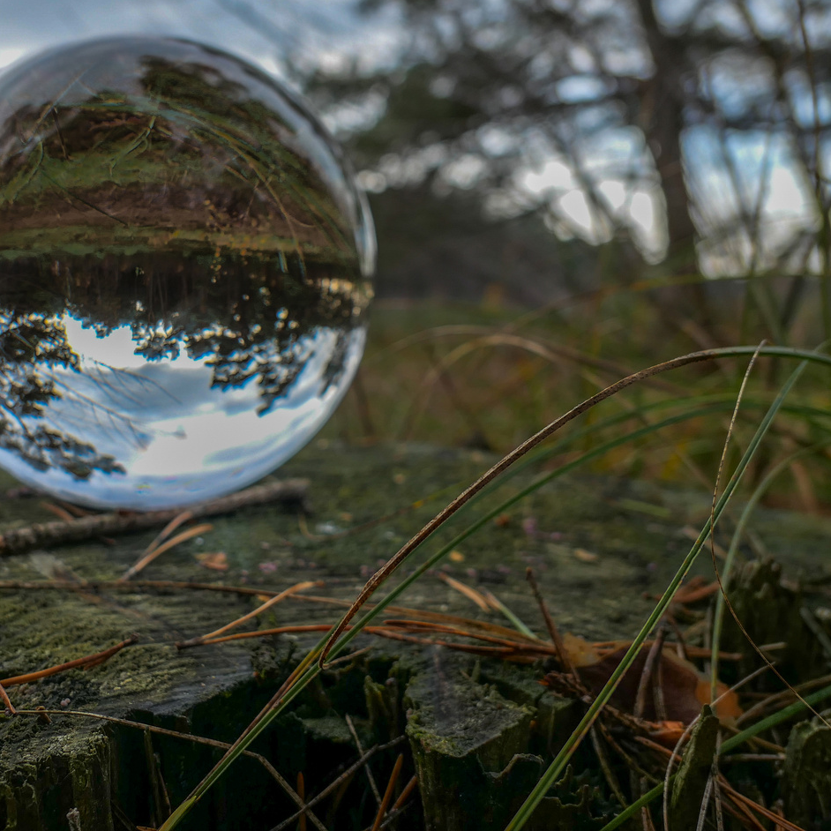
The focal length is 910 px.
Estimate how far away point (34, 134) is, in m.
0.143
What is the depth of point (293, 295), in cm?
14.7
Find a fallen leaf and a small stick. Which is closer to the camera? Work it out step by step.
Fallen leaf: at (670, 681), depth ≈ 12.8 cm
Small stick: at (131, 521), depth ≈ 17.2 cm
Depths: 12.8 < 17.2
Closer: fallen leaf
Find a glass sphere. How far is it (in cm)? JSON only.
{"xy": [136, 273], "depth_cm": 13.6}
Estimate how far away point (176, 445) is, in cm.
14.7
